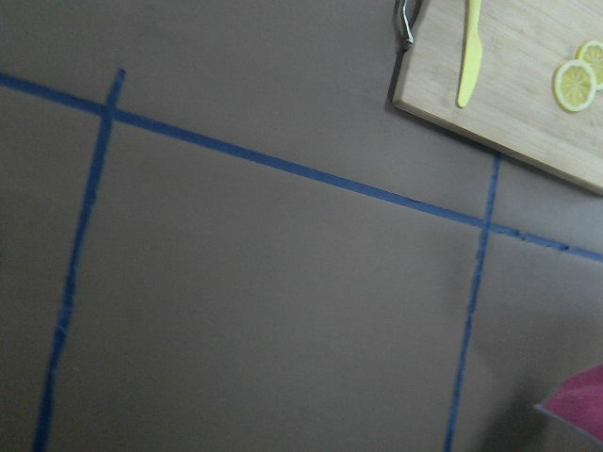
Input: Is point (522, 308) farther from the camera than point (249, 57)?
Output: yes
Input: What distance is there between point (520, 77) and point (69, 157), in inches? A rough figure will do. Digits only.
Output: 18
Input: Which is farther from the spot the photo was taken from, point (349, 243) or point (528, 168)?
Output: point (528, 168)
